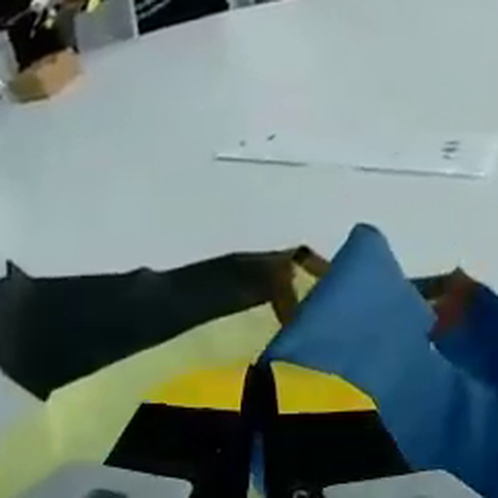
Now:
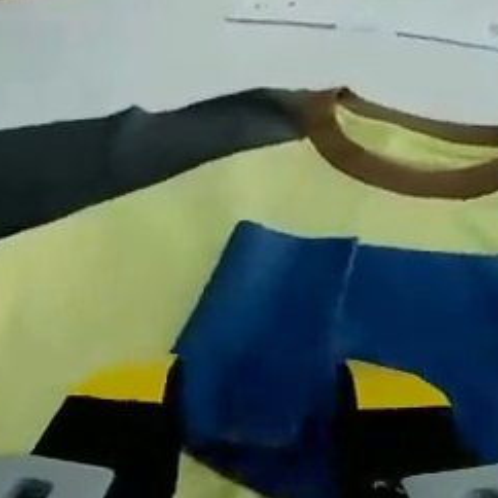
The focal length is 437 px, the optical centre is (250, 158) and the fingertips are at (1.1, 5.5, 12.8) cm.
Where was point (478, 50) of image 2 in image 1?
[431, 177]
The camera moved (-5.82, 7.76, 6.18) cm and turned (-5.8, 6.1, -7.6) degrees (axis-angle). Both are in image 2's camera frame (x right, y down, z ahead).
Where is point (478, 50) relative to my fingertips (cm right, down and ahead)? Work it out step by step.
In image 1: (431, 177)
Lens distortion: too large to triangulate
Estimated depth ≈ 28.2 cm
Right of the camera ≈ 16.7 cm
Down from the camera ≈ -7.9 cm
Offset = (right, down, depth) - fingertips = (16.7, -7.9, 28.2) - (1.1, 5.5, 12.8) = (15.6, -13.4, 15.4) cm
Would the fingertips close on that exact spot? no
